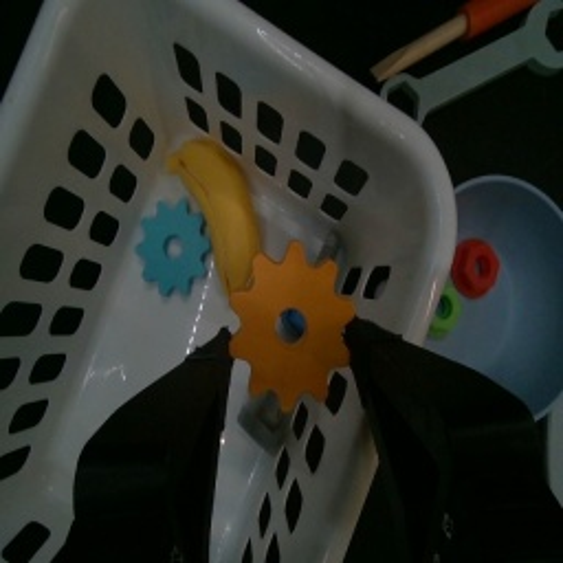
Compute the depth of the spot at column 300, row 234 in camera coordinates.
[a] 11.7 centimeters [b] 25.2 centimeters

b

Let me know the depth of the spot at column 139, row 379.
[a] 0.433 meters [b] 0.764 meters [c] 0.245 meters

c

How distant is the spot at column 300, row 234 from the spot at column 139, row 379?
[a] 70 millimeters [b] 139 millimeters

b

